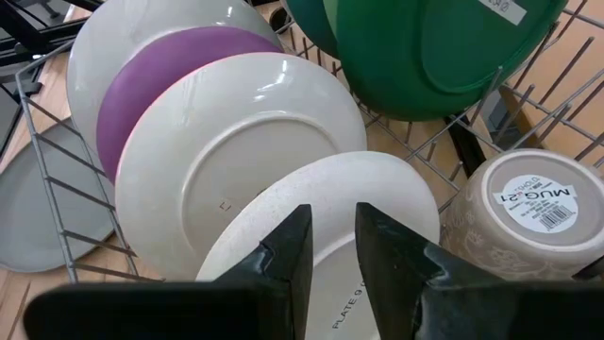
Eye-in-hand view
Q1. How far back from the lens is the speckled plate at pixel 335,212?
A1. About 17.0 cm.

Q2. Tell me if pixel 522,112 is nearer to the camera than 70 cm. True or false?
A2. True.

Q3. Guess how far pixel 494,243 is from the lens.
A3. About 22.2 cm.

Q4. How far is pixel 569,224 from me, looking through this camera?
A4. About 20.9 cm.

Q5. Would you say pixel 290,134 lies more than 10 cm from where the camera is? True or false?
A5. True.

